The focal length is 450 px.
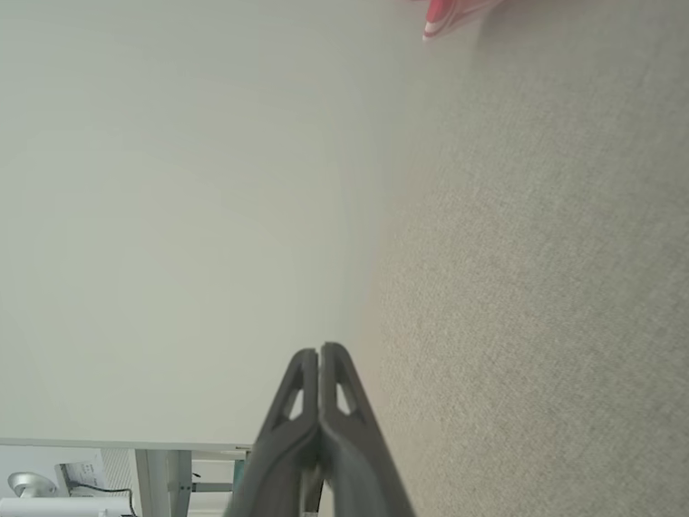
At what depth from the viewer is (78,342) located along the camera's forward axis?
0.830 meters

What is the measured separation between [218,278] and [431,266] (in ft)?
1.950

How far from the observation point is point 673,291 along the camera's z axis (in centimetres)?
14.3

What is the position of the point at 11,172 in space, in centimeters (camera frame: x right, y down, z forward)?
(-52.9, -13.7, 69.2)

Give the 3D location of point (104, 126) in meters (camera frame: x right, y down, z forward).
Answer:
(-0.368, -0.201, 0.692)

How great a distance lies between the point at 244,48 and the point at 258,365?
22.89 inches

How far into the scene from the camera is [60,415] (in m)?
0.894

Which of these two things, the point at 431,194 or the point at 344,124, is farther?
the point at 344,124

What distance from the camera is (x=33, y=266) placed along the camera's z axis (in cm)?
75.5

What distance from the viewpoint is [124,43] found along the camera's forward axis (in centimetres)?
65.5

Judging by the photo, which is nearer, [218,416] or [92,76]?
[92,76]

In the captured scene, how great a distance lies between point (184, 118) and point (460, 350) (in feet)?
2.006

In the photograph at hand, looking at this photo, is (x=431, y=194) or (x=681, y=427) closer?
(x=681, y=427)

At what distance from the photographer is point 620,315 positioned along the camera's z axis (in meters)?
0.158

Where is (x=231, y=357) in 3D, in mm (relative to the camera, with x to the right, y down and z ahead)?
(-236, 207, 900)

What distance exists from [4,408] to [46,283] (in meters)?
0.341

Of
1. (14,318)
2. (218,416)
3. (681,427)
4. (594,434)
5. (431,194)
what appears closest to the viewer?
(681,427)

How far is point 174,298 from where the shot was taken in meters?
0.825

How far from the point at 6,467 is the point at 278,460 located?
1.536m

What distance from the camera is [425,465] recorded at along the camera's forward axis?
275mm

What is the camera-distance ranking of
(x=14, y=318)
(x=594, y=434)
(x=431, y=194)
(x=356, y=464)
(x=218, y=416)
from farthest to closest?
(x=218, y=416)
(x=14, y=318)
(x=431, y=194)
(x=594, y=434)
(x=356, y=464)

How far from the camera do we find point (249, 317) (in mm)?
868

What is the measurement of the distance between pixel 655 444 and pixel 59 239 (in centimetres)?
85.3
